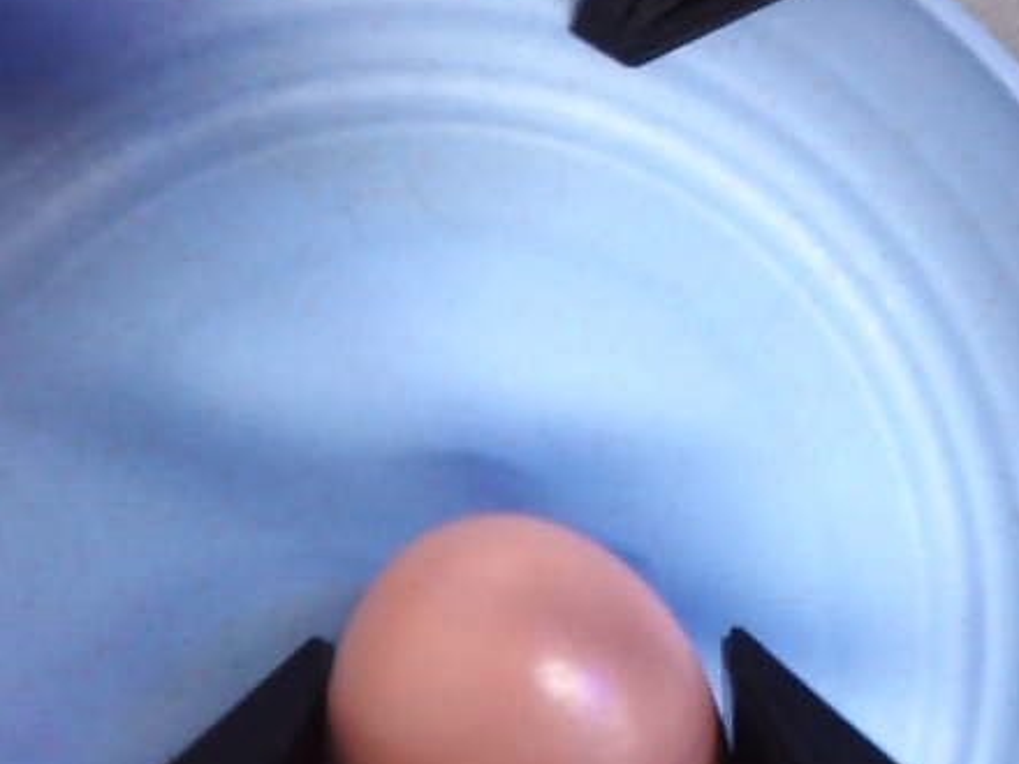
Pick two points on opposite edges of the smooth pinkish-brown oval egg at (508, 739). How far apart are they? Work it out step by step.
Physical size: about 3.9 cm
Opposite edges: (332, 739), (721, 739)
Size in pixels = 721 - 332 = 389 px
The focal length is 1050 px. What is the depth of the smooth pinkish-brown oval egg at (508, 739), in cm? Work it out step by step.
Distance = focal length * physical size / size in pixels = 1050 * 3.9 / 389 = 10.5 cm
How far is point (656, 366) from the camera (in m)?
0.160
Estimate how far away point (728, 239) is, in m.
0.163
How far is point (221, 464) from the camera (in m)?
0.148
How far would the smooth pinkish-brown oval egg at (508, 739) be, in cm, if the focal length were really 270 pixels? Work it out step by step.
Distance = focal length * physical size / size in pixels = 270 * 3.9 / 389 = 2.7 cm
